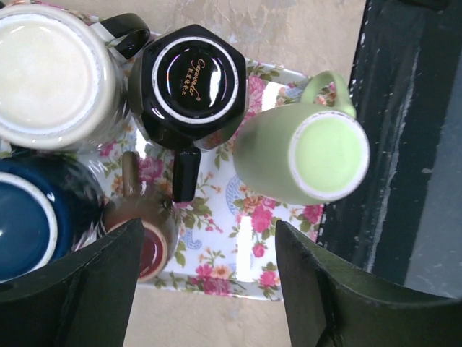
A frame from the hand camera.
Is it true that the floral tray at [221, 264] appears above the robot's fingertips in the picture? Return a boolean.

False.

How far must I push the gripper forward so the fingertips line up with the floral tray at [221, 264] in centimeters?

About 5.3 centimeters.

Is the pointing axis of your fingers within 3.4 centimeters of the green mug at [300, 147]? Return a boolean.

False

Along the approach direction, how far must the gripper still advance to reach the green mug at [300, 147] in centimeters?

About 5.9 centimeters.

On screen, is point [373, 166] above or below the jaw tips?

Above.

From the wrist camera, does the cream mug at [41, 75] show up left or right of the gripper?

Left.

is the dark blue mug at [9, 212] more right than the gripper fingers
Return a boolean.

False

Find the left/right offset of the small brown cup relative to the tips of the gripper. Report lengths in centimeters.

4.6 centimeters to the left.

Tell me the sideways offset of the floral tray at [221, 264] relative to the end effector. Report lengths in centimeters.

0.4 centimeters to the right.

